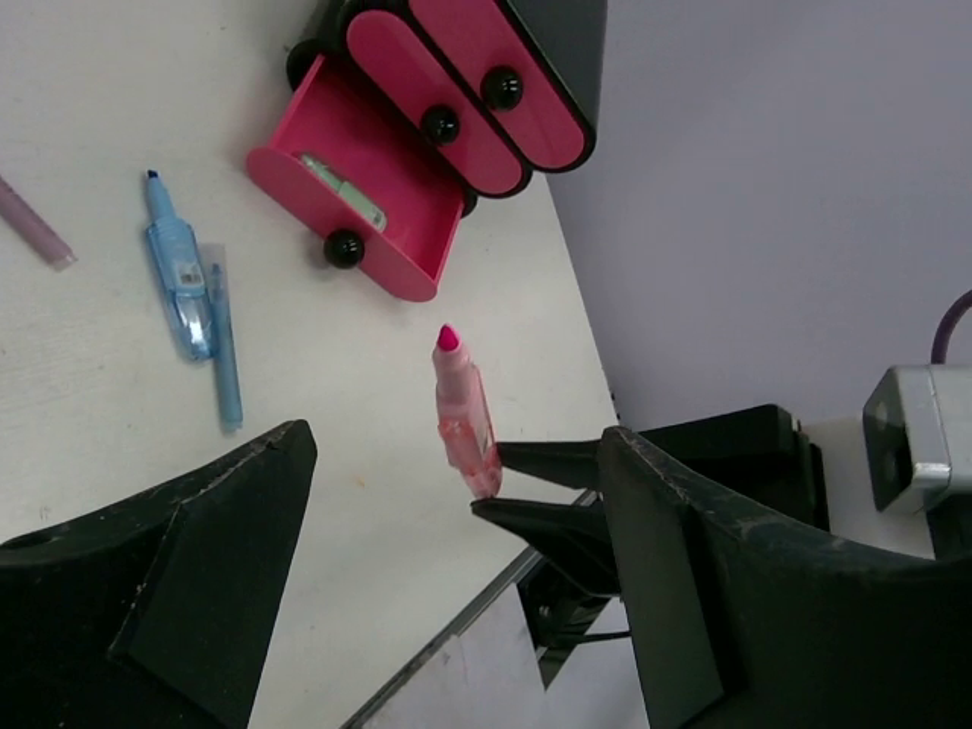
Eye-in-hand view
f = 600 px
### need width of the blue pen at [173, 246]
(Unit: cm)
2.4 centimetres

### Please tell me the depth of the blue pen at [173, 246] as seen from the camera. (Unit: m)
0.351 metres

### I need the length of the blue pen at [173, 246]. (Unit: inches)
4.5 inches

